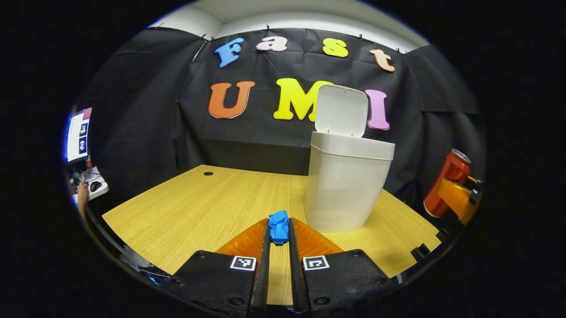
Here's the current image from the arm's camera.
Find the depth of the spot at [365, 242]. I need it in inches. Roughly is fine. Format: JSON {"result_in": 10}
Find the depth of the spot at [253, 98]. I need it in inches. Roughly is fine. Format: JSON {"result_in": 28}
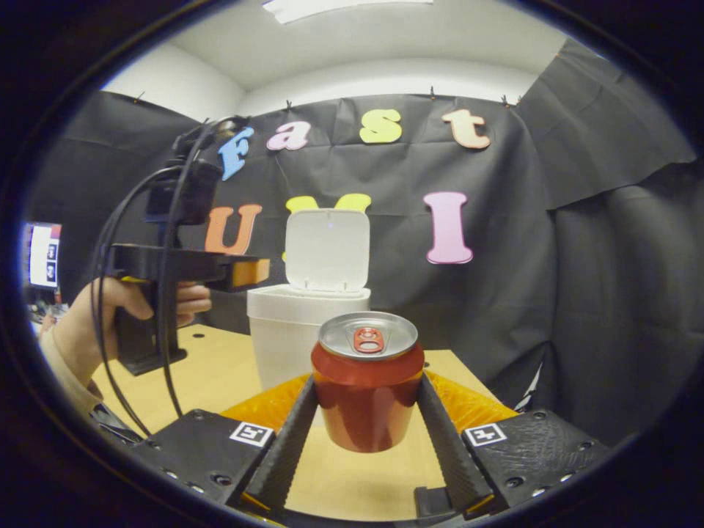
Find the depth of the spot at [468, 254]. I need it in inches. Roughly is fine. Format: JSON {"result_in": 29}
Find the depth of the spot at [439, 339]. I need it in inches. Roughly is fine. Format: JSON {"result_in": 31}
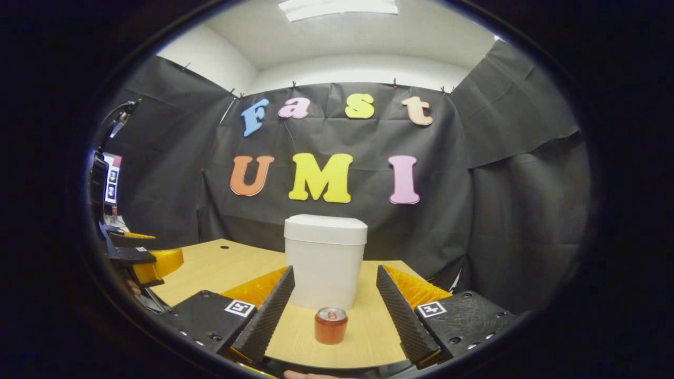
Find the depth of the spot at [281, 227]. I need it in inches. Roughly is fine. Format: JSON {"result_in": 35}
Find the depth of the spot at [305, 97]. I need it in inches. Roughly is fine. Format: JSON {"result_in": 41}
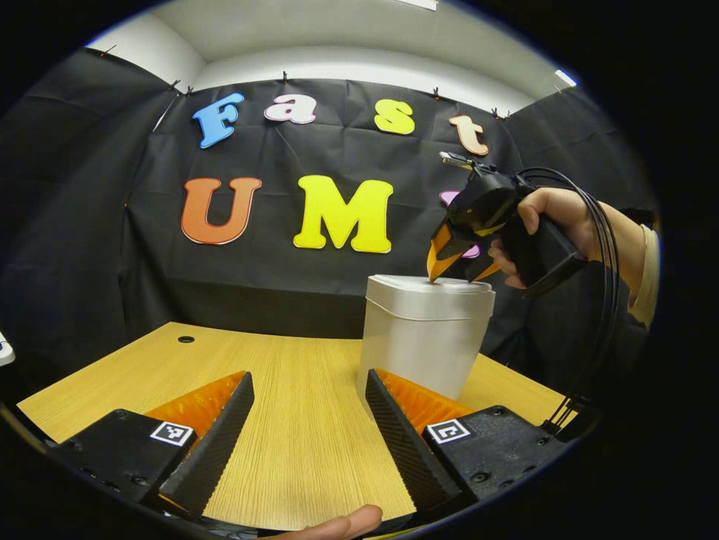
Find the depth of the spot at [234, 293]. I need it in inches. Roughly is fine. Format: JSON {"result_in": 26}
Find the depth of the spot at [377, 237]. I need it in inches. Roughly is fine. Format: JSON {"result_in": 31}
